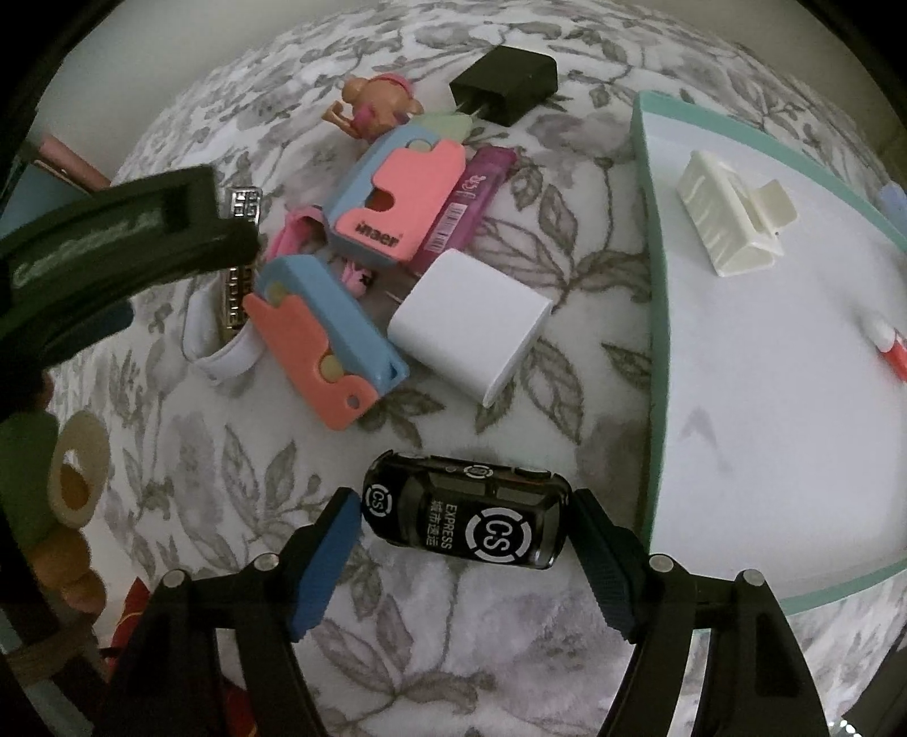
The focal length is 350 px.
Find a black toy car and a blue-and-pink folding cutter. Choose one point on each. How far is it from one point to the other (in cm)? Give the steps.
Black toy car: pixel (466, 516), depth: about 9.6 cm
Blue-and-pink folding cutter: pixel (326, 341), depth: about 11.1 cm
Offset in the image plane: about 7.1 cm
Depth offset = 11.1 - 9.6 = 1.5 cm
Total distance = sqrt(offset in the image plane^2 + depth offset^2) = sqrt(7.1^2 + 1.5^2) = 7.3 cm
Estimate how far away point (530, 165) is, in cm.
13.7
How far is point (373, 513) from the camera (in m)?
0.105
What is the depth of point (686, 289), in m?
0.114
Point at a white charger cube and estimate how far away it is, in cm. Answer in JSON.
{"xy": [471, 326], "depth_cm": 10.5}
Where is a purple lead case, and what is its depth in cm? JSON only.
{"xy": [471, 204], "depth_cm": 12.8}
